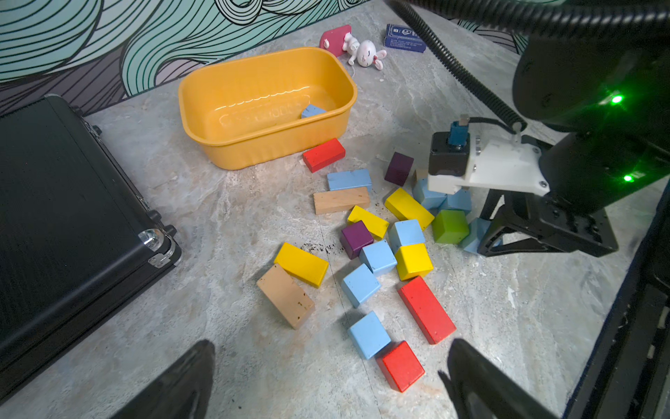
So is the blue brick at pixel x=406, y=233 left of the fingers, or right of them? Use a full sentence.
=> Horizontally, the blue brick at pixel x=406, y=233 is offset from the gripper to the right.
So is the blue cube at pixel x=368, y=335 left of the fingers, or right of them? Use a full sentence.
=> Horizontally, the blue cube at pixel x=368, y=335 is offset from the gripper to the right.
So is the black case at pixel x=77, y=220 left of the fingers, or right of them? Use a full sentence.
=> Horizontally, the black case at pixel x=77, y=220 is offset from the gripper to the left.
So is the yellow tub at pixel x=245, y=99 left of the fingers, or right of them? Use a full sentence.
=> Horizontally, the yellow tub at pixel x=245, y=99 is offset from the gripper to the left.
What is the distance between the camera and the yellow tub at pixel x=245, y=99? Use a full sentence.
=> Measured from the camera, the yellow tub at pixel x=245, y=99 is 41.3 cm away.
What is the depth gap between the gripper fingertips and the black case at pixel x=77, y=220, along the approach direction only? Use a full sentence.
=> The remaining forward travel before the fingers are even with the black case at pixel x=77, y=220 is 14.5 cm.
In the wrist camera, up or down from the end effector centerline, how far is the yellow tub at pixel x=245, y=99? Use a full sentence.
=> Viewed through the wrist-mounted camera, the yellow tub at pixel x=245, y=99 is displaced vertically from the gripper's boresight by 6.8 cm up.
